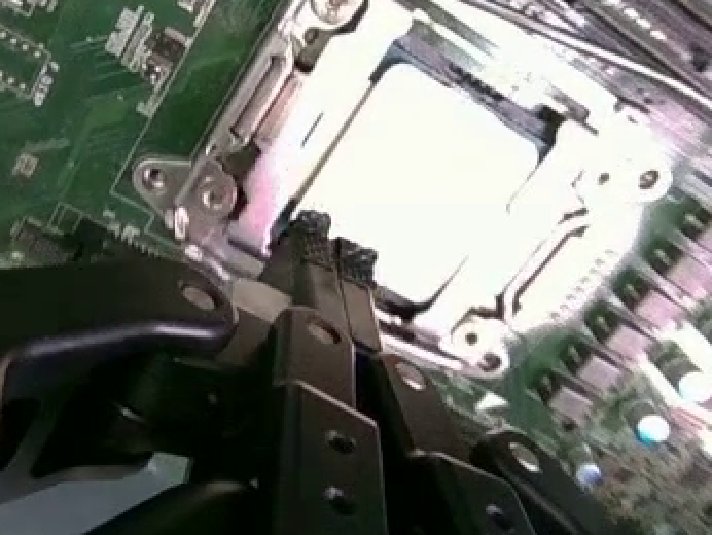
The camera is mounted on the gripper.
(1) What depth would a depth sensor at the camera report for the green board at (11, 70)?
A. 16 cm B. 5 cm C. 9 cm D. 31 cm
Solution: A
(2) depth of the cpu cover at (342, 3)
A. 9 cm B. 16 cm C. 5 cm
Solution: B
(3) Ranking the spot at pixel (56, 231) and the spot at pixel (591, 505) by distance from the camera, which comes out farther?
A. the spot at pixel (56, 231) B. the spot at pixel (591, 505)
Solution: A
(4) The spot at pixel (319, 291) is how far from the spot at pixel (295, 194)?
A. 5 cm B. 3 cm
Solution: A
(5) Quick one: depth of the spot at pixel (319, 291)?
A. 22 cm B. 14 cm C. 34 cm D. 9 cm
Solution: B
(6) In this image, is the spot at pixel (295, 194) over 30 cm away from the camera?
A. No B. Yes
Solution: A
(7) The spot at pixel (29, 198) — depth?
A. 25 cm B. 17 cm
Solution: B
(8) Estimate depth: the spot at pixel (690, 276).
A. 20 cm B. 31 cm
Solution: A
